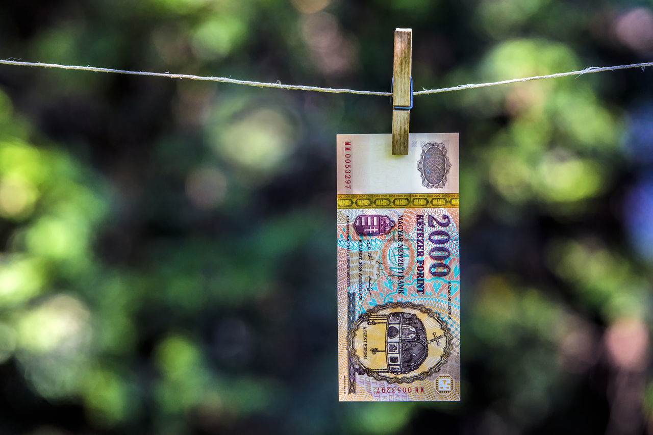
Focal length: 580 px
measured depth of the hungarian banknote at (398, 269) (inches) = 13.5
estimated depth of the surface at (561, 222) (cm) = 37.6
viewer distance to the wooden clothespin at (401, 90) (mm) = 305
